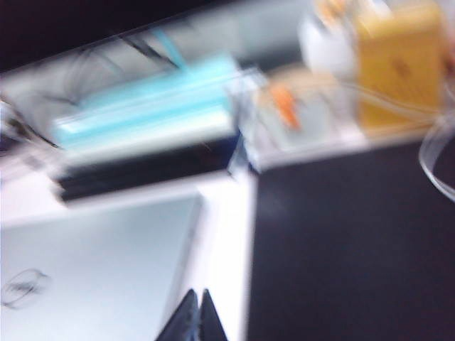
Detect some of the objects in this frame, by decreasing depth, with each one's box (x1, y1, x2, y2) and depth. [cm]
white container: [299, 16, 357, 80]; 42.3 cm
white cable: [318, 82, 455, 202]; 36.8 cm
orange plastic object: [269, 85, 301, 129]; 35.6 cm
yellow box: [356, 2, 446, 134]; 34.3 cm
silver laptop: [1, 195, 200, 341]; 30.3 cm
black mat: [248, 144, 455, 341]; 26.8 cm

